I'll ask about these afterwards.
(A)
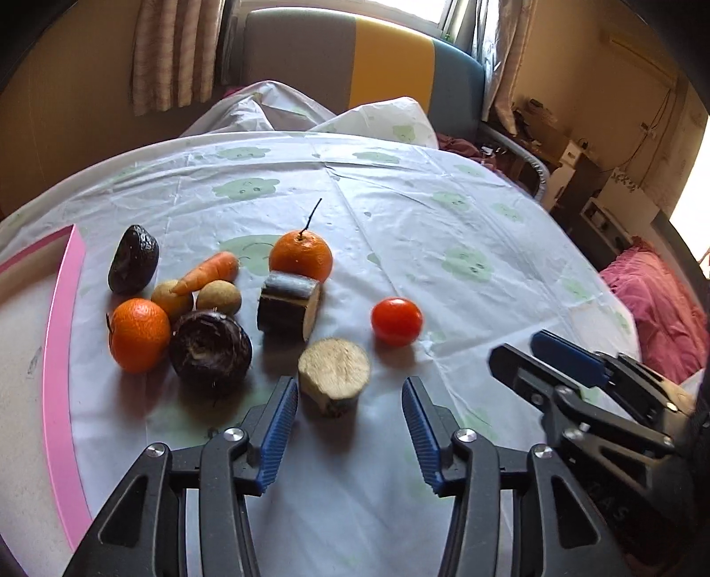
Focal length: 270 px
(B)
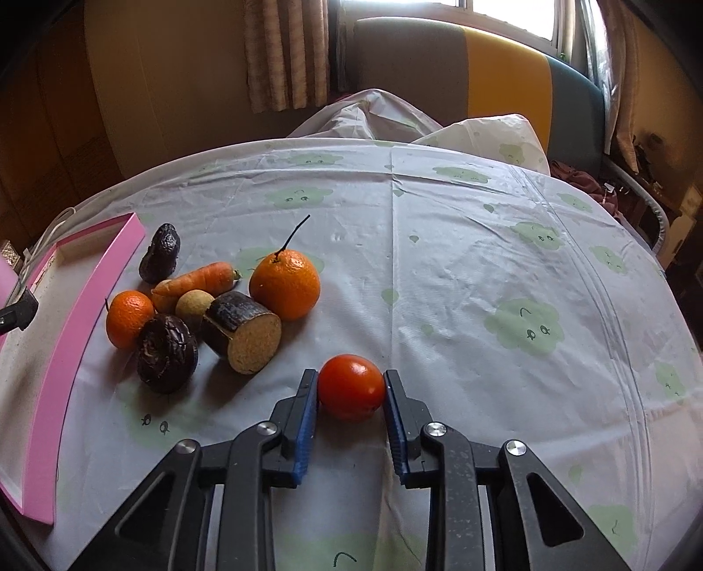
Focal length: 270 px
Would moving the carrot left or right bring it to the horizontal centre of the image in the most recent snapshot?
Right.
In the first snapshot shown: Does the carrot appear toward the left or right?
Left.
